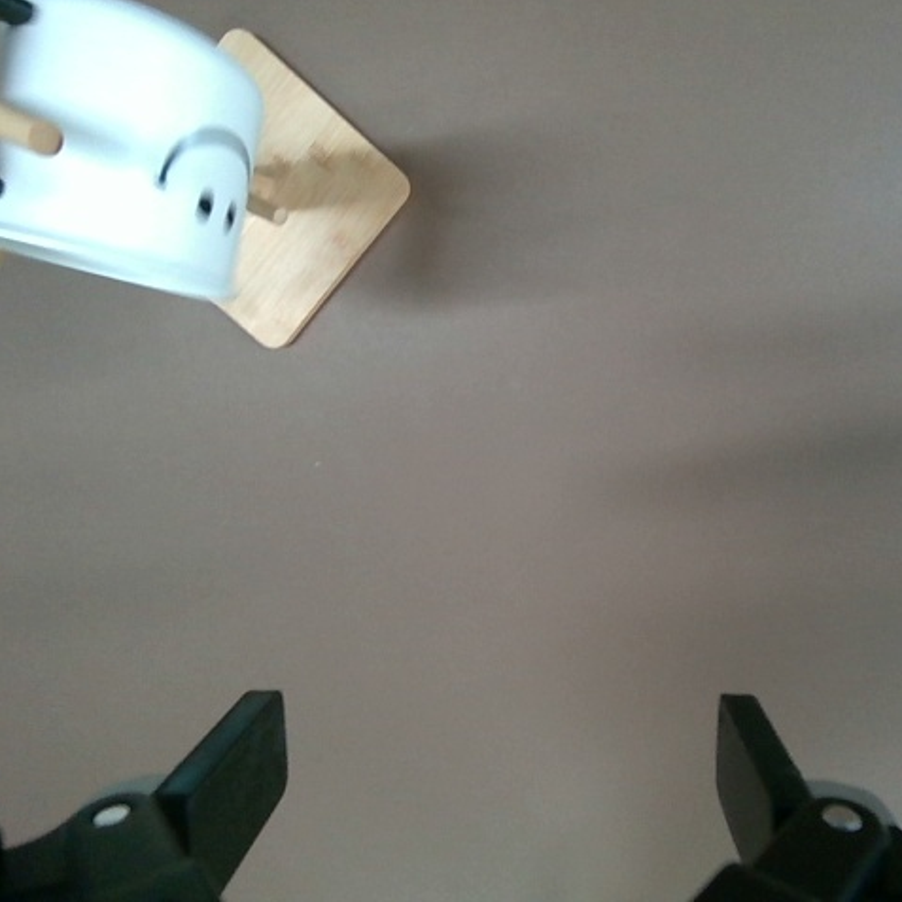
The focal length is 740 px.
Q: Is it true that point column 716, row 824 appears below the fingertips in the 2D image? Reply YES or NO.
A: YES
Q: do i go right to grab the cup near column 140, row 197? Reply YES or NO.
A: NO
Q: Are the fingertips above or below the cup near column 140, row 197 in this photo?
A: below
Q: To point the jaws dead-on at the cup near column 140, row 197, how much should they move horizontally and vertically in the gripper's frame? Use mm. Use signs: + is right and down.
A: [-131, -143]
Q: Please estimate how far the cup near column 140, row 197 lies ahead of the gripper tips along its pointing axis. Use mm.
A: 100
